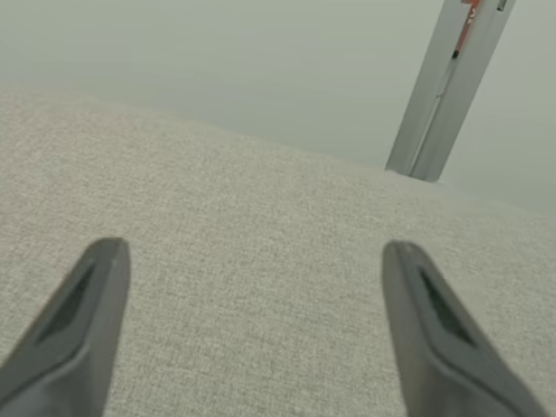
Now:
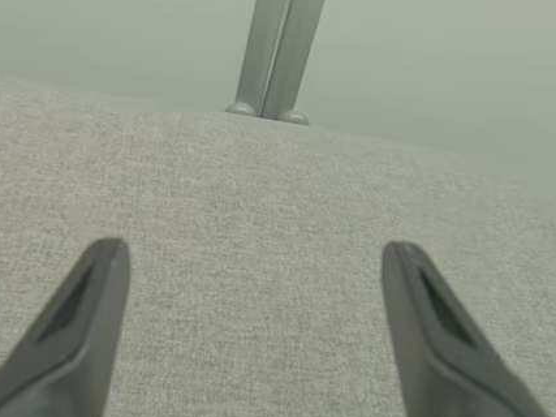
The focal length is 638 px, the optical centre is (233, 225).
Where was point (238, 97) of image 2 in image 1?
[388, 165]
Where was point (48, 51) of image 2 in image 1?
[230, 111]
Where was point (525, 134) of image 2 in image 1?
out of view
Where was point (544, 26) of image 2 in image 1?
out of view
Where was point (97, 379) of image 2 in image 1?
on the gripper
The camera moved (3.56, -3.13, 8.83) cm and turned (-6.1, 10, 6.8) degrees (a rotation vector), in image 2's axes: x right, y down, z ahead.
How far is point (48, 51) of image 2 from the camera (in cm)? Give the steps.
In image 1: (230, 111)
Lens distortion: small
With the camera's turn undone = (230, 111) rotated by (6.1, -10, -6.8) degrees = (98, 44)
Shift in x = 98 − 48 = 50 px
Pixels from centre = 98 − 233 = -135 px
Depth = (focal length × move right − pixels from centre × move ahead) ÷ shift = (638 × 3.56 − (-135) × 8.83) ÷ 50 = (2271.28 − (-1192.05)) ÷ 50 = 3463.33 ÷ 50 = 69.3 cm
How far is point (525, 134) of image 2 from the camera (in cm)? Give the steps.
In image 1: out of view, so can't triangulate
Estimated depth ≈ 81.6 cm
